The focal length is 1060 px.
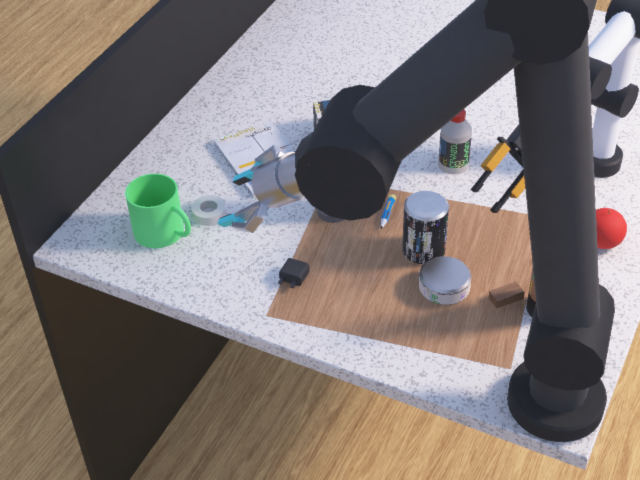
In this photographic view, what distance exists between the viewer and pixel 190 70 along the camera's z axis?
2.17 meters

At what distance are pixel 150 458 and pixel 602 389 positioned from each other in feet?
4.21

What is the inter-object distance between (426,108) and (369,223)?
732 millimetres

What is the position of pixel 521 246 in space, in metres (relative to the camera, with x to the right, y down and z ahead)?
(0.348, 0.011, 1.836)

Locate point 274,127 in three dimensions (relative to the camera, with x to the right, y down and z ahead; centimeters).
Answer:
(-8.8, -21.9, 206.9)

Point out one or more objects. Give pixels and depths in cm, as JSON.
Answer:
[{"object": "plug", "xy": [293, 272], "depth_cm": 177.2}, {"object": "mug", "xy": [156, 219], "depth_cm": 181.0}]

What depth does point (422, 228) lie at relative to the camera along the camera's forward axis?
1746 mm

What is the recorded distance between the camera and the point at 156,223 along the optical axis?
1.82 metres

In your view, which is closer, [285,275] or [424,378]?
[424,378]

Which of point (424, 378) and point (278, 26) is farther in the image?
point (278, 26)

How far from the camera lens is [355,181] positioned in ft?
3.90

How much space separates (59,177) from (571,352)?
93.8 centimetres

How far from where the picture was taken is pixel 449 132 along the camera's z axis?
1919mm

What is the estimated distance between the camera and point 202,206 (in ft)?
6.29

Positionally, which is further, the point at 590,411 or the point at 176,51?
the point at 176,51

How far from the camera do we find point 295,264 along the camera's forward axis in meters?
1.78

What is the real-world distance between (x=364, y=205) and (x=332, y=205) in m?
0.04

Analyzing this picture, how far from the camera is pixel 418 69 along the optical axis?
1161 mm
